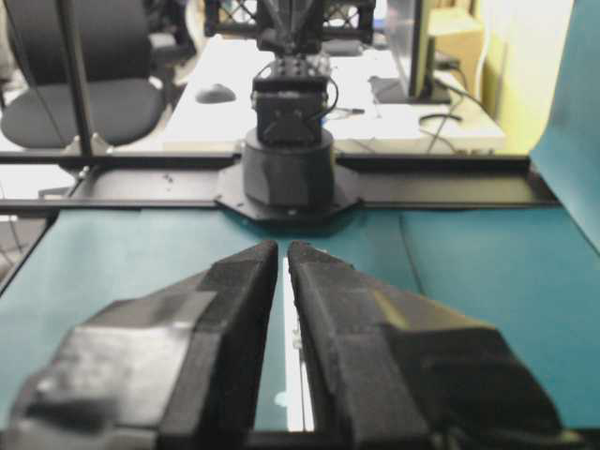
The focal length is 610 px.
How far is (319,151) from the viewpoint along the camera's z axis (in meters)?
0.767

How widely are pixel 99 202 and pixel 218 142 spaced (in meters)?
0.305

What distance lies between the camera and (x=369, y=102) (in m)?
1.274

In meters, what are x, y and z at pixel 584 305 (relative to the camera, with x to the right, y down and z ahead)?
(0.312, 0.077, 0.659)

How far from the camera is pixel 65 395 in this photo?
7.6 centimetres

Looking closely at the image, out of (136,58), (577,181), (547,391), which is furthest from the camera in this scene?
(136,58)

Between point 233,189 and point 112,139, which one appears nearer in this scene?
point 233,189

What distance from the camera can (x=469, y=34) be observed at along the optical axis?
78.11 inches

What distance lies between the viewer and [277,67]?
0.744 m

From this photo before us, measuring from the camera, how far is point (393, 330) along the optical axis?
0.284ft

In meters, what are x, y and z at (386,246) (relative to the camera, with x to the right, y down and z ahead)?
(0.113, 0.015, 0.761)

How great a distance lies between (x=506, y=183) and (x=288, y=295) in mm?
447

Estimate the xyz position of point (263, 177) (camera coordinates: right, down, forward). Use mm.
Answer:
(-41, -72, 785)

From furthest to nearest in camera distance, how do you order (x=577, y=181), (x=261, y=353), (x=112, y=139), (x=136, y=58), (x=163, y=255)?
(x=136, y=58) > (x=112, y=139) > (x=577, y=181) > (x=163, y=255) > (x=261, y=353)

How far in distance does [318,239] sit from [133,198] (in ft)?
0.917

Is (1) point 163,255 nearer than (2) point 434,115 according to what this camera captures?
Yes

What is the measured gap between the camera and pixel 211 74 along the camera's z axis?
1449 millimetres

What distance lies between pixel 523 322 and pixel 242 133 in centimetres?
64.4

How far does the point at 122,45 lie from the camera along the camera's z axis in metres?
2.004

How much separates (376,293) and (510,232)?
73.9cm

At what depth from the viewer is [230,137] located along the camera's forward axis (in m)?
1.094

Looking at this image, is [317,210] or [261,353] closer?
[261,353]

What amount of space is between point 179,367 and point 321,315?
0.025 metres
